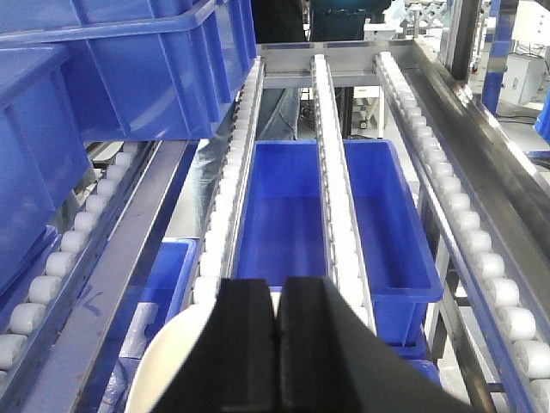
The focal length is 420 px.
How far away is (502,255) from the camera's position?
45.7cm

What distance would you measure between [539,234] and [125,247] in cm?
44.3

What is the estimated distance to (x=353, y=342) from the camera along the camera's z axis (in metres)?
0.081

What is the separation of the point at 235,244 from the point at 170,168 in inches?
6.46

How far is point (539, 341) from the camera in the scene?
1.196 feet

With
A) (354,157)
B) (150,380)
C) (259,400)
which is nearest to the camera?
(259,400)

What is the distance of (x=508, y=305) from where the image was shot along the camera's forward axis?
1.295 ft

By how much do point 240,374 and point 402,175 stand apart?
912mm

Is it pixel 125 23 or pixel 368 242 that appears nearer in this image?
pixel 125 23

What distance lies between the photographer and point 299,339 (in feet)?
0.280

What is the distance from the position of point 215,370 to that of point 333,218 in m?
0.429

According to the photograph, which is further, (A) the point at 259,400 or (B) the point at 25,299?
(B) the point at 25,299

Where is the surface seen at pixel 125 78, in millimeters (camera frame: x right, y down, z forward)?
(-197, -150, 566)

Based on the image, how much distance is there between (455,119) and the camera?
0.720 m

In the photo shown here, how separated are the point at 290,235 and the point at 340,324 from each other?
906 mm

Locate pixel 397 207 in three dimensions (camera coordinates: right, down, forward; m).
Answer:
(0.263, 0.034, 0.913)

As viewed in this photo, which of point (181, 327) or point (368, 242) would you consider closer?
point (181, 327)

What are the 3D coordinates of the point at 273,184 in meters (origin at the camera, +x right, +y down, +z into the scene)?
(-0.002, -0.019, 1.077)

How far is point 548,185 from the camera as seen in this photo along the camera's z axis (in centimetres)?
50.2

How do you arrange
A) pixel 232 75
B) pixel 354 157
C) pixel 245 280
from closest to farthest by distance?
pixel 245 280
pixel 232 75
pixel 354 157

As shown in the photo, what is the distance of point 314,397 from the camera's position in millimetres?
72

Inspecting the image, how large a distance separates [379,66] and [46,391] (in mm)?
856

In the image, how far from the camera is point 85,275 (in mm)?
476
